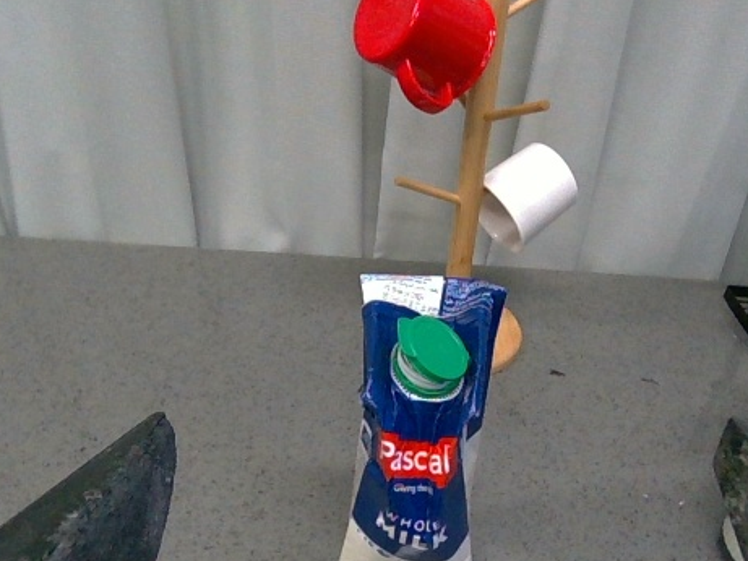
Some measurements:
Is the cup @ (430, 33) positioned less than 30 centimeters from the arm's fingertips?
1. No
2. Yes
1.
